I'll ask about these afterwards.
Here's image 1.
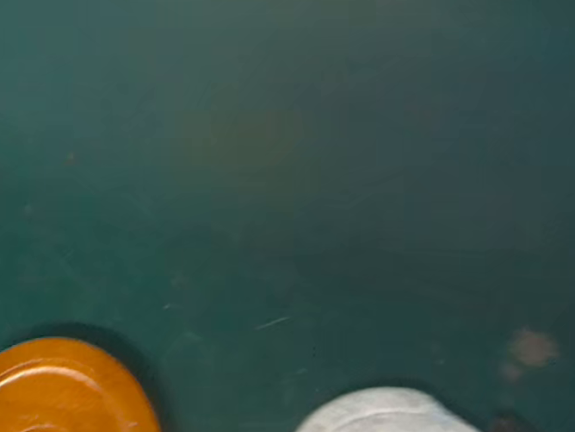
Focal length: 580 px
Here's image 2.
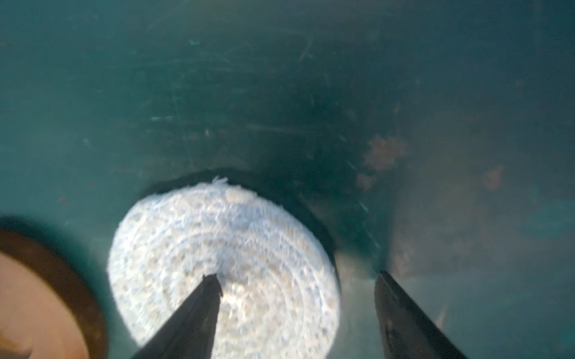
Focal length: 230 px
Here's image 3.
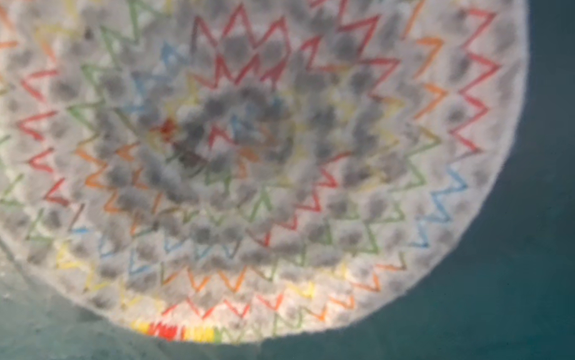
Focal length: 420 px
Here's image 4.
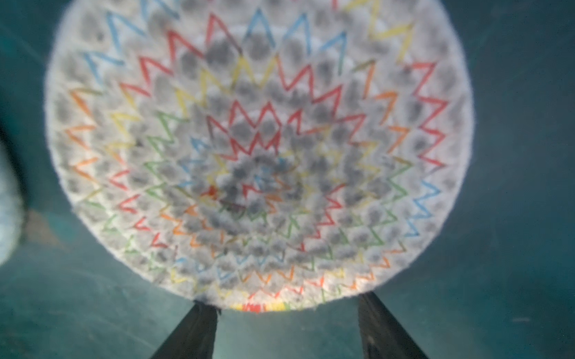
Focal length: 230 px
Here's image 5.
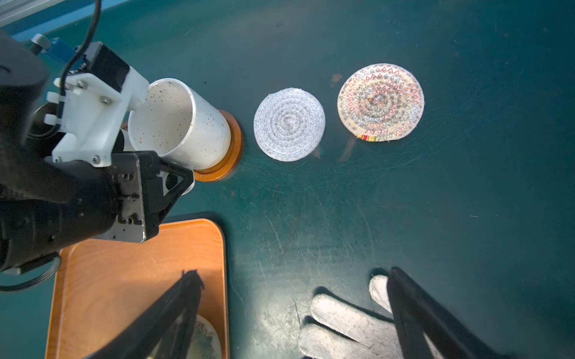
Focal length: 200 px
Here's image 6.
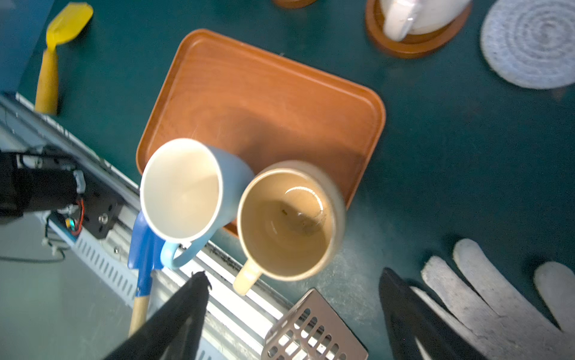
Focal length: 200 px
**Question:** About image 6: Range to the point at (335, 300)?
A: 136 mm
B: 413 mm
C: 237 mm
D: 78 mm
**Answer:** C: 237 mm

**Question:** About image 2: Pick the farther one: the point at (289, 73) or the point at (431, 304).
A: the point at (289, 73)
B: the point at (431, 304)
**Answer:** B: the point at (431, 304)

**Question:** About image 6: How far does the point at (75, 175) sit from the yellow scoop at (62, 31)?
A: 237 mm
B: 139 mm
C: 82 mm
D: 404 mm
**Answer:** A: 237 mm

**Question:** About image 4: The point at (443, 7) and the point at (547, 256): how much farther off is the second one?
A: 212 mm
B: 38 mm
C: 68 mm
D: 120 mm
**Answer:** B: 38 mm

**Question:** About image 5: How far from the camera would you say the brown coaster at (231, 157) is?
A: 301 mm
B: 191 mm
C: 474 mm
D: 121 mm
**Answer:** A: 301 mm

